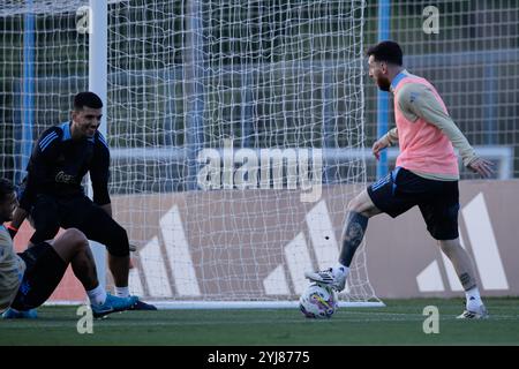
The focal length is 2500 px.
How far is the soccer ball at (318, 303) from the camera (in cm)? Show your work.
Opposite edges: (299, 301), (336, 301)
True span ≈ 27.3 cm
Apparent span = 336 - 299 = 37 px
Depth = focal length × true span / apparent span = 2500 × 27.3 / 37 = 1844.6 cm
